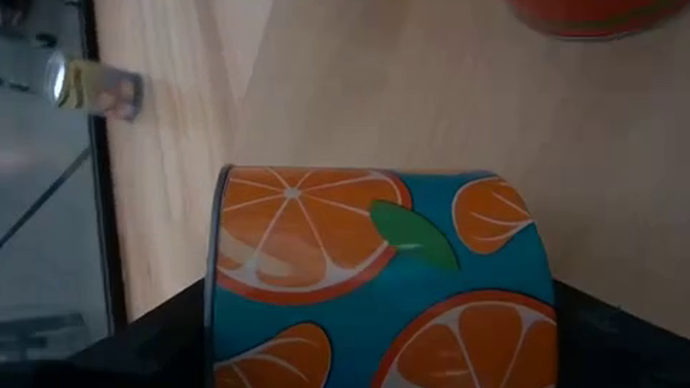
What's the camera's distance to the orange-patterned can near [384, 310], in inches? ~2.9 inches.
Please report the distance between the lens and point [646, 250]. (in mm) ~130 millimetres.
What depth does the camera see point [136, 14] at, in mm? ~642 millimetres.
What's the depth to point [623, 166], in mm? ~136 millimetres.
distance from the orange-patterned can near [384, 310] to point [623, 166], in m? ~0.102 metres.
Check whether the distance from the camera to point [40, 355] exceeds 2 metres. Yes.
